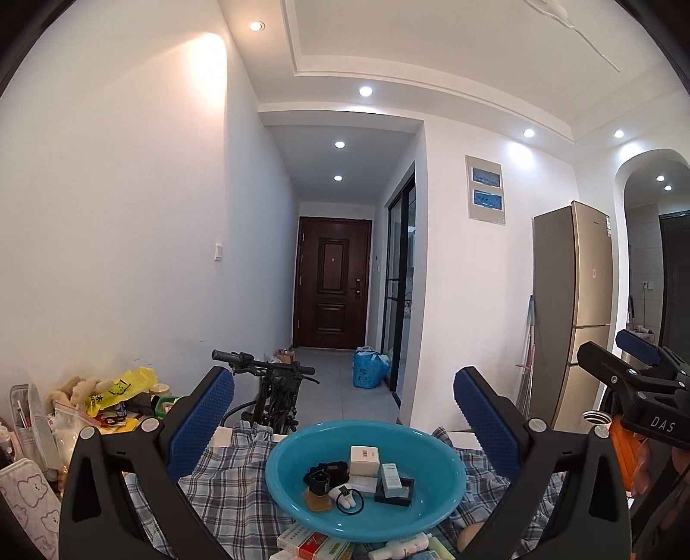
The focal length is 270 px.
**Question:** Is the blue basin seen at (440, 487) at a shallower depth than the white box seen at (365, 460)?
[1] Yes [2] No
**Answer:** [1]

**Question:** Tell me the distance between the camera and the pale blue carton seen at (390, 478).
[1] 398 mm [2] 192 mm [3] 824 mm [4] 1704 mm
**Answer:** [1]

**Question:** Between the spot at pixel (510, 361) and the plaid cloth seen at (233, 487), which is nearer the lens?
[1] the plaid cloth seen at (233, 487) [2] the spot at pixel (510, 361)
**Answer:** [1]

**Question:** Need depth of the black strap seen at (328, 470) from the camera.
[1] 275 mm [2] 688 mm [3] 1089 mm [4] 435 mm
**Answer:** [4]

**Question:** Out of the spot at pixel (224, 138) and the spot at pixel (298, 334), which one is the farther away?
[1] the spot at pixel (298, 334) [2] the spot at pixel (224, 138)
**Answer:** [1]

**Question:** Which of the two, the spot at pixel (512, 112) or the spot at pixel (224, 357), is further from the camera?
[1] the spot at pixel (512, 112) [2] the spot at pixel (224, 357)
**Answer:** [1]

